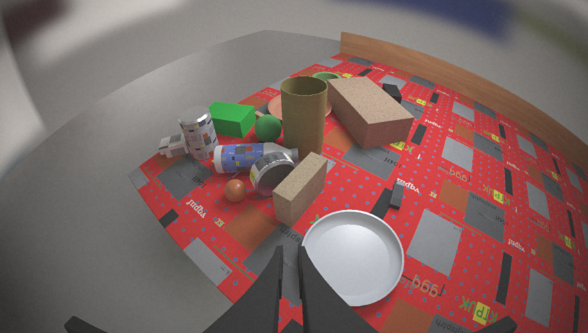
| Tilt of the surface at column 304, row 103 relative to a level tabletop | 90 degrees |
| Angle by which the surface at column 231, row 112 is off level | 0 degrees |
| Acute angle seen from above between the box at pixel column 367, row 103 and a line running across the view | 74 degrees |
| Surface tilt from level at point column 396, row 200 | 0 degrees |
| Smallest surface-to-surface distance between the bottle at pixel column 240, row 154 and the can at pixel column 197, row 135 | 2.9 centimeters |
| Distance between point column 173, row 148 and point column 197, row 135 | 10.3 centimeters |
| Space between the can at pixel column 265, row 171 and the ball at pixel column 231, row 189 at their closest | 1.4 centimeters |
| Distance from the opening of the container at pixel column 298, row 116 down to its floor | 15.9 centimeters |
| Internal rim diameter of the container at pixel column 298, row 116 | 9.0 centimeters |
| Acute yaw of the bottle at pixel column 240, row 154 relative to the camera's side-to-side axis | 3 degrees |
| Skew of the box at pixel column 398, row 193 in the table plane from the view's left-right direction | 63 degrees |
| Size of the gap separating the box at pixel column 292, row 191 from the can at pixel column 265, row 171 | 1.1 centimeters |
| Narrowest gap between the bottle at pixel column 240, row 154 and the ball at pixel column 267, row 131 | 3.4 centimeters |
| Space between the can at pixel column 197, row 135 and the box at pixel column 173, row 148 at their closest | 0.7 centimeters |
